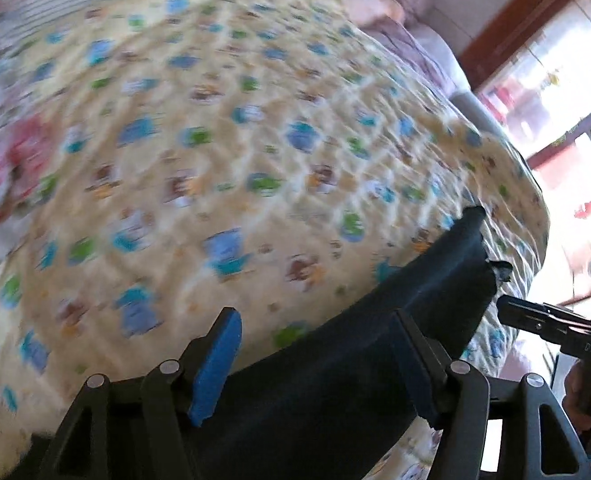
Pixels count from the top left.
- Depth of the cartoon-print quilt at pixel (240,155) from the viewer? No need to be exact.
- 22 cm
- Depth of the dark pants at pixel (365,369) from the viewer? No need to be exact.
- 17 cm
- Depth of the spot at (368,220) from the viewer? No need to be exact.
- 24 cm
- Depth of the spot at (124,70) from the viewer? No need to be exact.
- 21 cm
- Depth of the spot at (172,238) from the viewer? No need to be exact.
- 18 cm
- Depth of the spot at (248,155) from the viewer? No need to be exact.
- 22 cm
